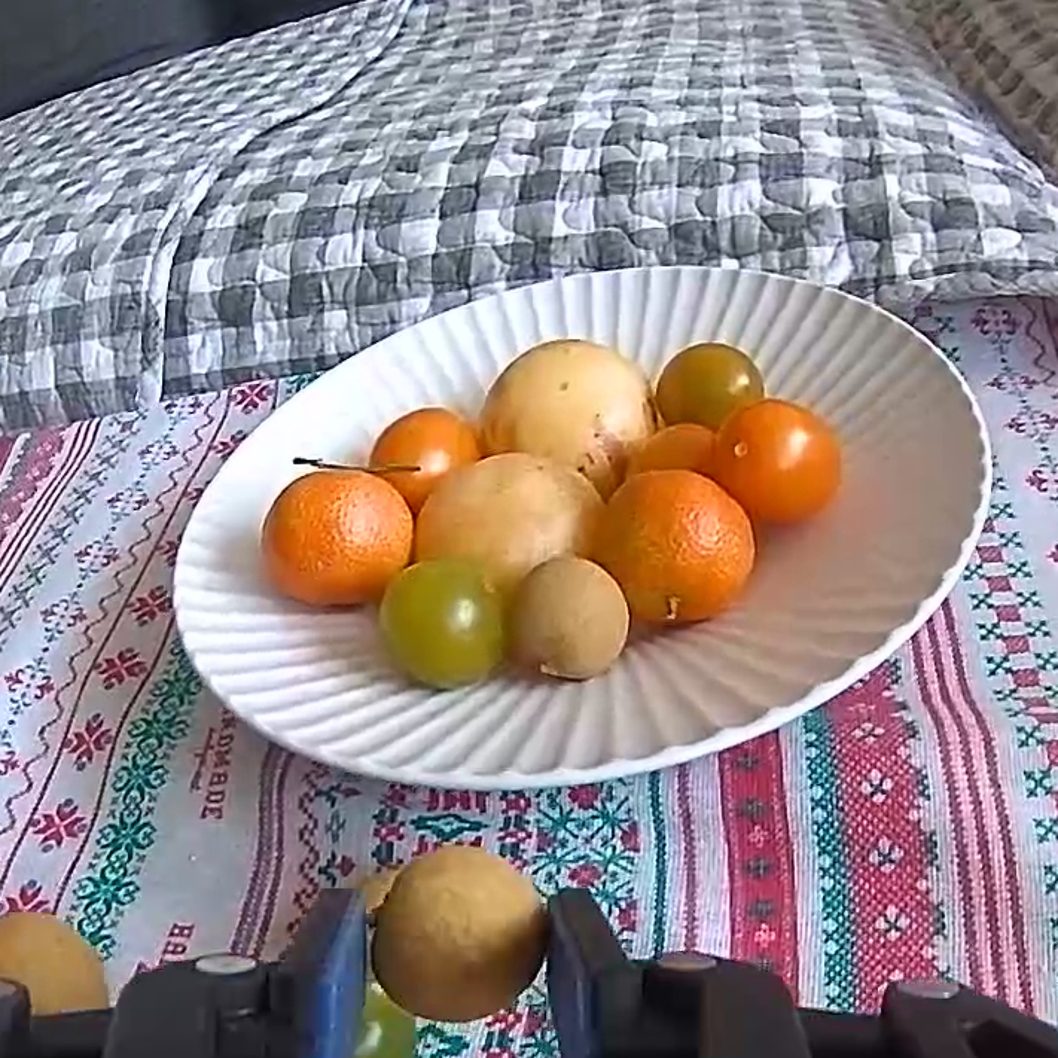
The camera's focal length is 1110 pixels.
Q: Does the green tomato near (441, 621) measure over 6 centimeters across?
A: no
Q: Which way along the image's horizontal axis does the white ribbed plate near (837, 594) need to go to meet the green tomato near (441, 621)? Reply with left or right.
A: left
